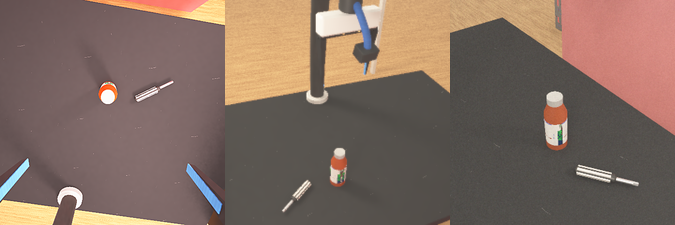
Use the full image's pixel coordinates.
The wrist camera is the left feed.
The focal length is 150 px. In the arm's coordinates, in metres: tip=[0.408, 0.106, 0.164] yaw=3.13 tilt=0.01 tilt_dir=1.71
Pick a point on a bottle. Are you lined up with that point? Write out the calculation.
Bottle: at (108, 94)
Where the gripper would land: (109, 97)
Offset right in the image ~ -0.003 m
Offset up in the image ~ 0.007 m
Image right, in the arm's axes = (cos(yaw), sin(yaw)) = (cos(3.13), sin(3.13)) = (-1.000, 0.012)
Image up, in the arm's axes = (-sin(yaw), cos(yaw)) = (-0.012, -1.000)
Move = offset right * image right + offset up * image up = -0.003 * (-1.000, 0.012) + 0.007 * (-0.012, -1.000) = (0.003, -0.007) m
Goal = tip + move = (0.408, 0.106) + (0.003, -0.007) = (0.411, 0.099) m
Distance to move = sqrt(0.003**2 + (-0.007)**2) = 0.008 m
Lined up (within 0.02 m)? 0.008 < 0.02, so yes
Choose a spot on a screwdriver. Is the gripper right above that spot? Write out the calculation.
Screwdriver: at (150, 92)
Where the gripper would land: (109, 97)
Offset right in the image ~ 0.119 m
Offset up in the image ~ -0.003 m
Image right, in the arm's axes = (cos(yaw), sin(yaw)) = (cos(3.13), sin(3.13)) = (-1.000, 0.012)
Image up, in the arm's axes = (-sin(yaw), cos(yaw)) = (-0.012, -1.000)
Move = offset right * image right + offset up * image up = 0.119 * (-1.000, 0.012) + (-0.003) * (-0.012, -1.000) = (-0.119, 0.004) m
Goal = tip + move = (0.408, 0.106) + (-0.119, 0.004) = (0.289, 0.110) m
Distance to move = sqrt((-0.119)**2 + 0.004**2) = 0.119 m
Lined up (within 0.02 m)? 0.119 >= 0.02, so no
